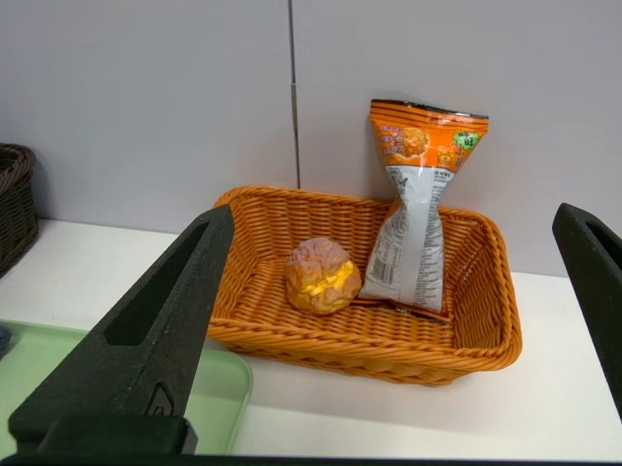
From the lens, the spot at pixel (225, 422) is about 36 centimetres away.
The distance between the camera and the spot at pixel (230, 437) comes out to 34 centimetres.
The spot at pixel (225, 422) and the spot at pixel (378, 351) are 15 centimetres apart.
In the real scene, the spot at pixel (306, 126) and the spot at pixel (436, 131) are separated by 13 centimetres, point to point.
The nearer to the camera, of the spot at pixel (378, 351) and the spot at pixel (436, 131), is the spot at pixel (378, 351).
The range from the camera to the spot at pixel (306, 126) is 42 centimetres.
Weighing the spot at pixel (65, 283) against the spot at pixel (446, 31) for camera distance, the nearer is the spot at pixel (446, 31).
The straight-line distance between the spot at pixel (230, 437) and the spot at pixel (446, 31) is 38 centimetres.
